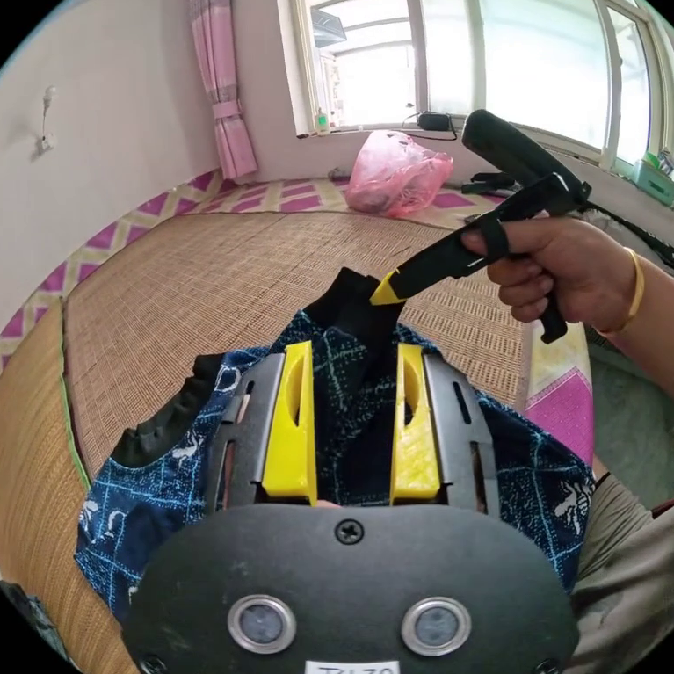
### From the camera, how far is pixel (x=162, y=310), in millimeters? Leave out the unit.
605

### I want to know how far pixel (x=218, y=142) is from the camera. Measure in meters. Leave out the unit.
1.420

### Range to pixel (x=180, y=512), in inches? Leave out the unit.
8.8

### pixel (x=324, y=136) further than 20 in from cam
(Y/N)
Y

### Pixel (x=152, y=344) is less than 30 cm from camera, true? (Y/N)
N

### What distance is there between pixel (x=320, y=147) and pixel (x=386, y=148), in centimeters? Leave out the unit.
83.1

